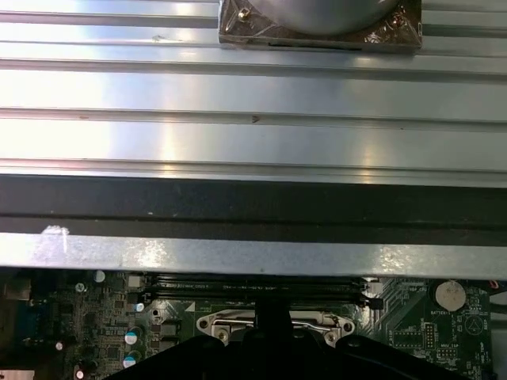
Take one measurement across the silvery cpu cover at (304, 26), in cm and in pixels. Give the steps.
True span ≈ 15.9 cm
Edges: (219, 26), (421, 26)
Span in pixels = 421 − 219 = 202 px
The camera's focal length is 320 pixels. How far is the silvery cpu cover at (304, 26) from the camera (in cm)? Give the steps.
Distance from the camera = focal length × true span / span in pixels = 320 × 15.9 / 202 = 25.2 cm
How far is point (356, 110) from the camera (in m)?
0.250
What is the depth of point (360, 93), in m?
0.252
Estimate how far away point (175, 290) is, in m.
0.205
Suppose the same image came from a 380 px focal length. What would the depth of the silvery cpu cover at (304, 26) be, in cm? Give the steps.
Distance from the camera = focal length × true span / span in pixels = 380 × 15.9 / 202 = 29.9 cm
